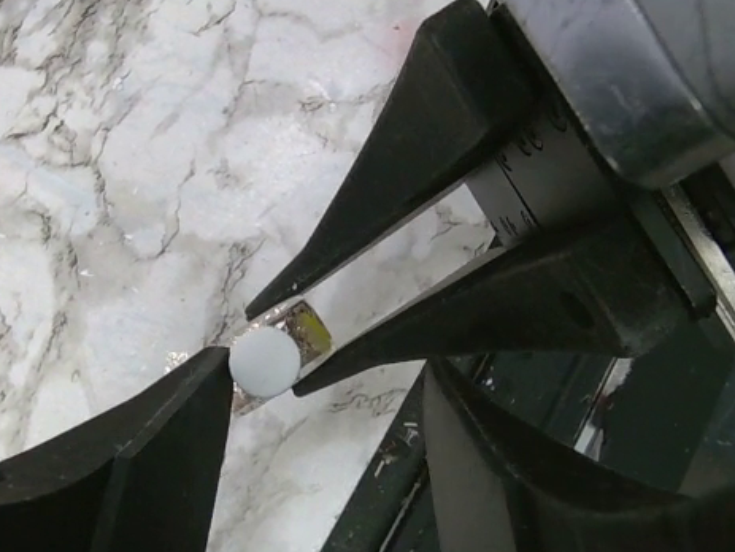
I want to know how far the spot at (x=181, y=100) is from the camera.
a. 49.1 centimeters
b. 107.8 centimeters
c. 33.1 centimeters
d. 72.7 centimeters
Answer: c.
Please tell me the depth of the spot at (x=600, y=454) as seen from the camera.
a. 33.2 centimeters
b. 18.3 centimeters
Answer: a.
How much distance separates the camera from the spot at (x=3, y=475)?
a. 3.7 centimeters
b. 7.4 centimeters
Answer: b.
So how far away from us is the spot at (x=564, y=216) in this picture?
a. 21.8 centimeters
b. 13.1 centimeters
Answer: b.
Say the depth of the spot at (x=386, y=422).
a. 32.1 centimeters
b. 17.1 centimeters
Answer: a.
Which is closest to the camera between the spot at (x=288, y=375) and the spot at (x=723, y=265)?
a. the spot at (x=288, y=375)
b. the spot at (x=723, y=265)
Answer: b.
